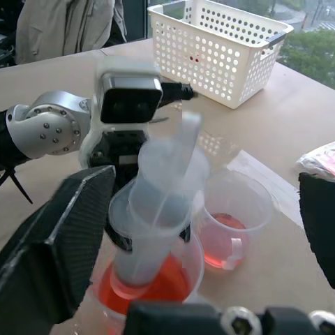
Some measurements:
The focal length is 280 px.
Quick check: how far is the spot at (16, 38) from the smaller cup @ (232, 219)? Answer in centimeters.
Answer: 92.6 cm
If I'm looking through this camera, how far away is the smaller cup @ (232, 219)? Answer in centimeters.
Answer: 33.5 cm
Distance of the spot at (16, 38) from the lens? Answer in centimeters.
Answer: 89.4 cm
